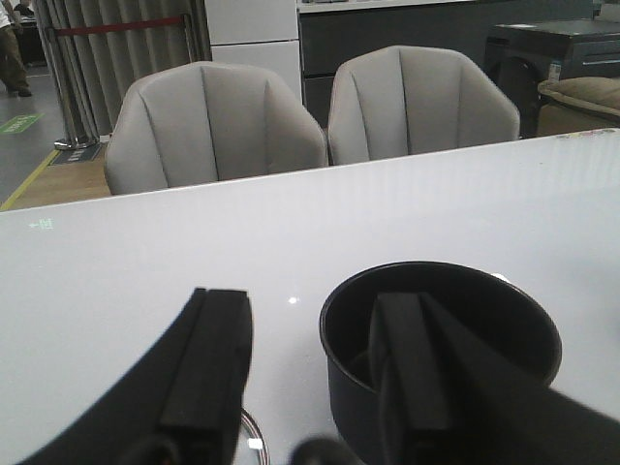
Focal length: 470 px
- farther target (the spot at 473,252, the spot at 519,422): The spot at 473,252
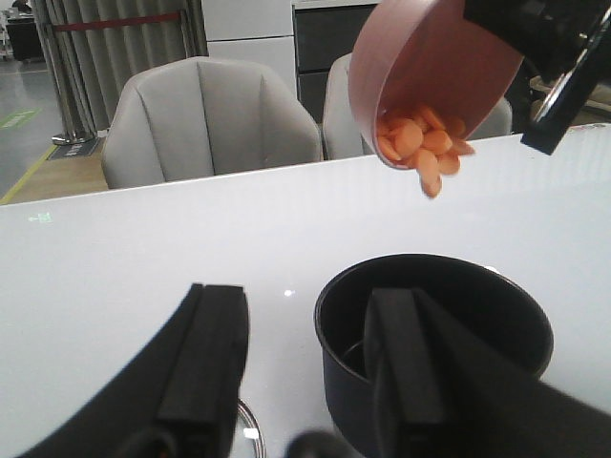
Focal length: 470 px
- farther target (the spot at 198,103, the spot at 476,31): The spot at 198,103
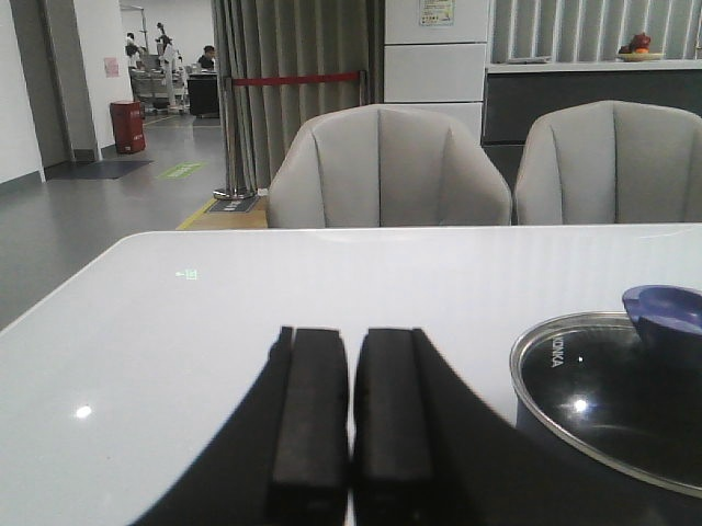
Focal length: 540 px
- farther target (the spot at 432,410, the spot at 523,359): The spot at 523,359
